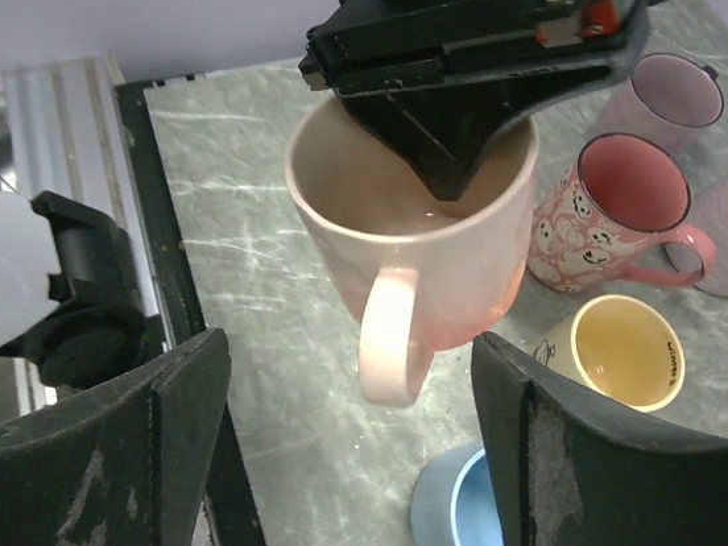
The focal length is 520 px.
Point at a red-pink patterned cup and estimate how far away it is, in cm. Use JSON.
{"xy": [621, 202], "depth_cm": 43.2}
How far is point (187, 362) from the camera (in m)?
0.118
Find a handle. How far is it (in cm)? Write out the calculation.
Location: (393, 360)
Endpoints: (393, 406), (400, 269)
Size in the image = √((400 - 393)² + (406 - 269)²) = 137 px
Physical size ≈ 4.2 cm
Depth = focal length · physical size / size in the image = 520 · 4.2 / 137 = 15.9 cm
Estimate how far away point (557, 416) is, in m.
0.083
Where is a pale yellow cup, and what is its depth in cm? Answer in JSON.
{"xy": [616, 347], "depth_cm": 39.1}
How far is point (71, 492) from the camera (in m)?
0.070
